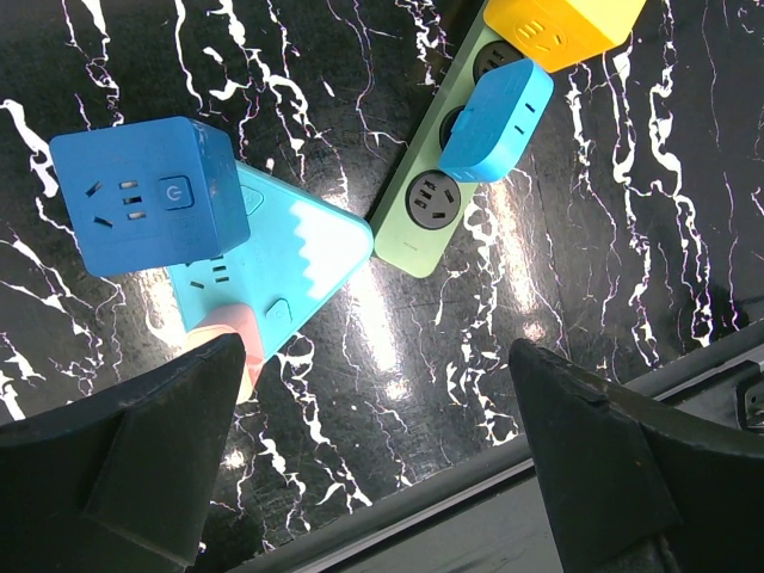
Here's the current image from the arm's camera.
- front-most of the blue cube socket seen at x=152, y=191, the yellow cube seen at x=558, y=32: the blue cube socket
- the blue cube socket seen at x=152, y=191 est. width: 7.6 cm
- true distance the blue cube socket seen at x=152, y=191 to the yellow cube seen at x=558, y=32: 22.2 cm
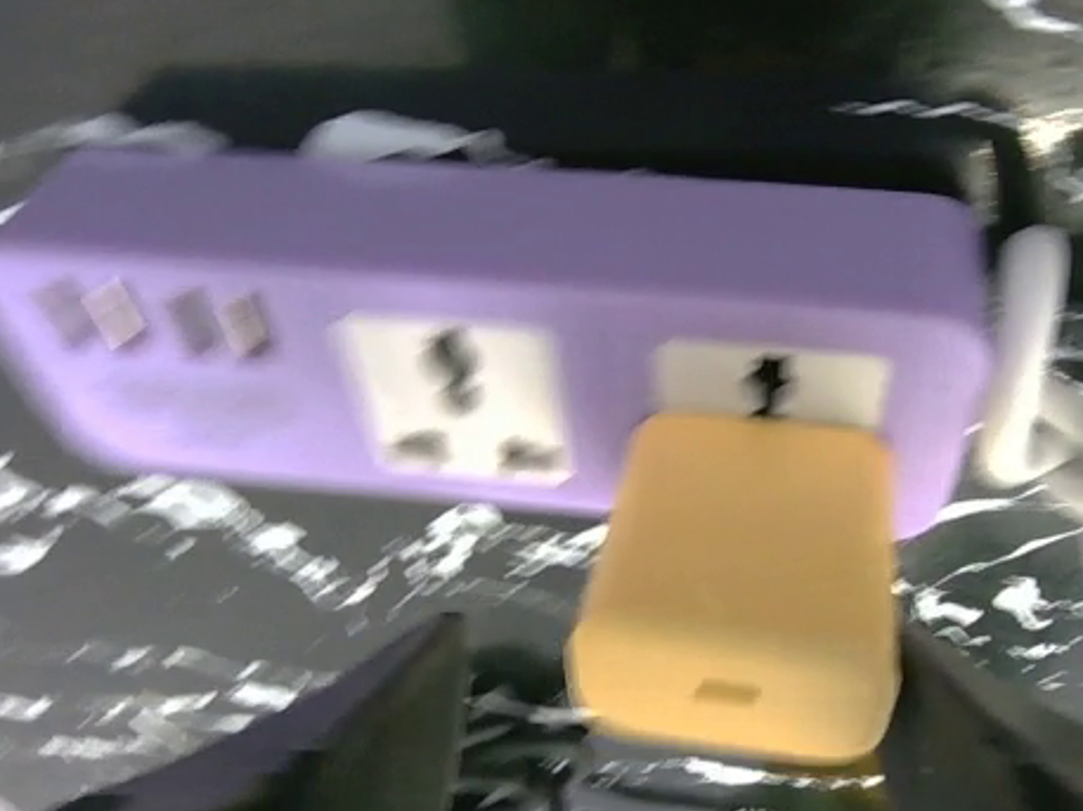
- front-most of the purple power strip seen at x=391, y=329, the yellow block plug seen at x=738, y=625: the yellow block plug
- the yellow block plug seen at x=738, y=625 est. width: 4.0 cm
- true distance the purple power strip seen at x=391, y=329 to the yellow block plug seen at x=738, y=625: 7.1 cm
